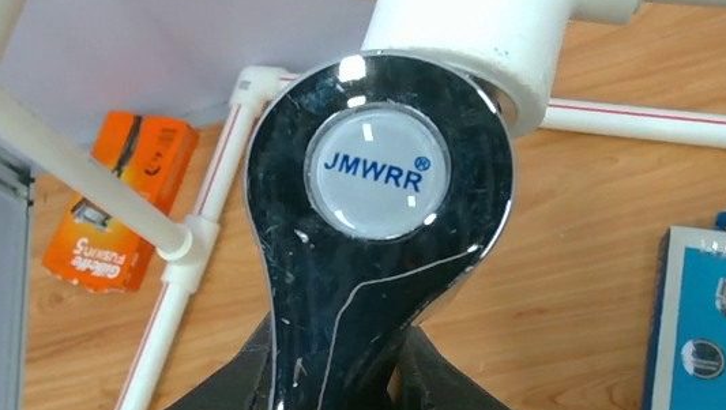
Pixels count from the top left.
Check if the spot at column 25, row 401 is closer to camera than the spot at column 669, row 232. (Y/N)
N
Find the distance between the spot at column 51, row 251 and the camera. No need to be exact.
57 centimetres
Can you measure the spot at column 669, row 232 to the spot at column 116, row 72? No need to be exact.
51 centimetres
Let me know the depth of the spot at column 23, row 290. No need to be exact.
61 centimetres
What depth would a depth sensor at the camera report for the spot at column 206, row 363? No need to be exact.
51 centimetres
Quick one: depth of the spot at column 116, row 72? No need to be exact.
57 centimetres
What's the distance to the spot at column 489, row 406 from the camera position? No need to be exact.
9 centimetres
